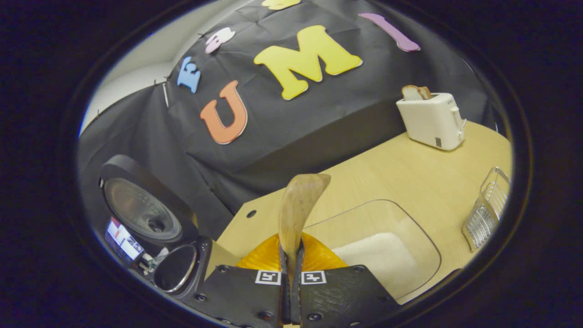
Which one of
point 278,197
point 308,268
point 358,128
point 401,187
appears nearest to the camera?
point 308,268

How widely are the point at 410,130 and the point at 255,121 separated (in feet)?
1.99

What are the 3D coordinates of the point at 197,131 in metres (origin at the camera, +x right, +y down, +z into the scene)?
(-0.523, -0.297, 0.696)

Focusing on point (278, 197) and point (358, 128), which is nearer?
point (358, 128)

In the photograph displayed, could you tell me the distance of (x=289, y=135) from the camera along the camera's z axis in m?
0.59

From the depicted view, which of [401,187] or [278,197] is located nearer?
[401,187]

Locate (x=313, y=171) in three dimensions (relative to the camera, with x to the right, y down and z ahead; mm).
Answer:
(108, -30, 670)

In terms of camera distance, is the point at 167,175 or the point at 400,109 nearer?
the point at 400,109

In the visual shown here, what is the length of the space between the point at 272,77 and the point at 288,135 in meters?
0.29

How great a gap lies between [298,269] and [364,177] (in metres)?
0.40

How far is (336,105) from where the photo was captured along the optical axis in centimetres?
48.1

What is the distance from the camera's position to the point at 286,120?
1.847ft

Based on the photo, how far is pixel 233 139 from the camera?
2.203 feet

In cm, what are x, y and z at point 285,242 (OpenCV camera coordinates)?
(-0.3, 5.4, 10.1)

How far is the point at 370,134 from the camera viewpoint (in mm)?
512

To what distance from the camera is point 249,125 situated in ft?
2.01

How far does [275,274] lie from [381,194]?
1.104 feet

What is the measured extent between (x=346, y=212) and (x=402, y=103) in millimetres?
435

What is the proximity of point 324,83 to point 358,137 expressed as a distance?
27.3 cm

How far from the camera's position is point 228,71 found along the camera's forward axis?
0.48m

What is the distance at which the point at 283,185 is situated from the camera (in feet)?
2.46

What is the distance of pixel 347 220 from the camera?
309mm

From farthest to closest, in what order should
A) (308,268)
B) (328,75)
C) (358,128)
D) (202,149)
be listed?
(202,149) → (358,128) → (328,75) → (308,268)
